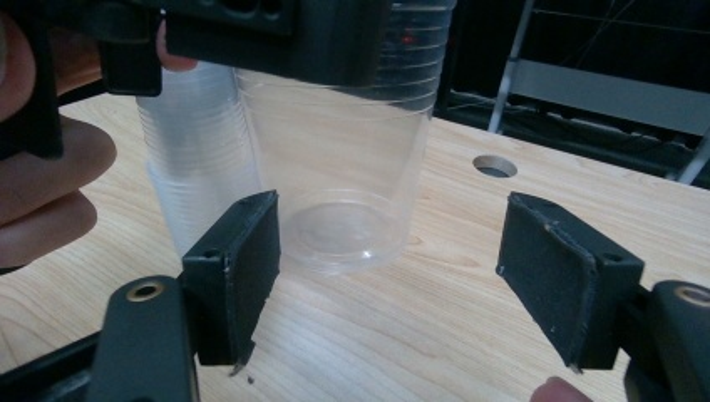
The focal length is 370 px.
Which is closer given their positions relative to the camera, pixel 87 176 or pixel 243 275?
pixel 243 275

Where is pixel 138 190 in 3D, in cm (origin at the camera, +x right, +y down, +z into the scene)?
(-21.4, -1.0, 35.8)

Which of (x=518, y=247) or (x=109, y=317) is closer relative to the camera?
(x=109, y=317)

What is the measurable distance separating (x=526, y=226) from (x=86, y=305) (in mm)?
287

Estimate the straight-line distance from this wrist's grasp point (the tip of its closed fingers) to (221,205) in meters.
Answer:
0.15

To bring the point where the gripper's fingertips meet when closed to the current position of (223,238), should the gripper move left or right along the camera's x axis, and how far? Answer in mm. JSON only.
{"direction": "left", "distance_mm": 35}

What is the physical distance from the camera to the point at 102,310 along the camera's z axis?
0.810ft

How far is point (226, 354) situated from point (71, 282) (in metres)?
0.27

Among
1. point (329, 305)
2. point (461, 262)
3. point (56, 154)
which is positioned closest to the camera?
point (56, 154)

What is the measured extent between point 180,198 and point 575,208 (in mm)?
356

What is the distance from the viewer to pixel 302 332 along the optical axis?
0.24 m

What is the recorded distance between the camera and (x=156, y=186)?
22.5cm

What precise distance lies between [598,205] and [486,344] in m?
0.23

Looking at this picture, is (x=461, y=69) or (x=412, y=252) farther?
(x=461, y=69)

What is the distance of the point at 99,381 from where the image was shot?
0.05 m

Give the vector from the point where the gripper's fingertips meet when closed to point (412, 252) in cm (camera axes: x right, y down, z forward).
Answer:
(4.0, 3.7, 19.2)

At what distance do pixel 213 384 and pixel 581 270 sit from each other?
8.35 inches

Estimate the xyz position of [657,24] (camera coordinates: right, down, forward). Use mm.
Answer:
(1205, -701, 1441)

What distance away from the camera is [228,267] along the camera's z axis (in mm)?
68

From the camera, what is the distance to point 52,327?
23.6 centimetres

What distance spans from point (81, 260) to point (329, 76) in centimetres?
30.7

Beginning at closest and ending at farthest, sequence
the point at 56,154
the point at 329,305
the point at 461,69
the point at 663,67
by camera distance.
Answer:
the point at 56,154 → the point at 329,305 → the point at 663,67 → the point at 461,69

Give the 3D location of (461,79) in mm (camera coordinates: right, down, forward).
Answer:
(610, -689, 2071)

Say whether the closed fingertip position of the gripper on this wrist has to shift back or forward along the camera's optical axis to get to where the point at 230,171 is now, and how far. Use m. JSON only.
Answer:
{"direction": "forward", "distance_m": 0.111}

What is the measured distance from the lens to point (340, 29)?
65 millimetres

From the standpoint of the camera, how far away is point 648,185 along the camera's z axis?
40.3cm

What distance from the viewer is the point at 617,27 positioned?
1.46 meters
